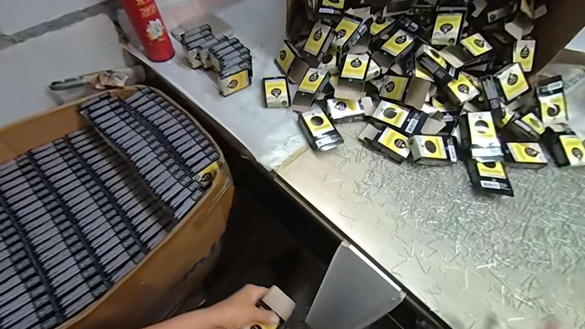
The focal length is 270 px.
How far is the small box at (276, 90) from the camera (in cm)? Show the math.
Edge pixels: (276, 76), (276, 108)
Real size ≈ 7.0 cm
Size in the image = 108 − 76 = 32 px
Depth = focal length × real size ÷ size in the image = 270 × 7.0 ÷ 32 = 59.1 cm
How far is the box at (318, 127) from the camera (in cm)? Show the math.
Edge pixels: (308, 110), (329, 149)
Real size ≈ 9.0 cm
Size in the image = √((329 − 308)² + (149 − 110)²) = 44 px
Depth = focal length × real size ÷ size in the image = 270 × 9.0 ÷ 44 = 55.2 cm
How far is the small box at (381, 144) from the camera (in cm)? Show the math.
Edge pixels: (364, 129), (409, 153)
Real size ≈ 10.2 cm
Size in the image = √((409 − 364)² + (153 − 129)²) = 51 px
Depth = focal length × real size ÷ size in the image = 270 × 10.2 ÷ 51 = 54.0 cm
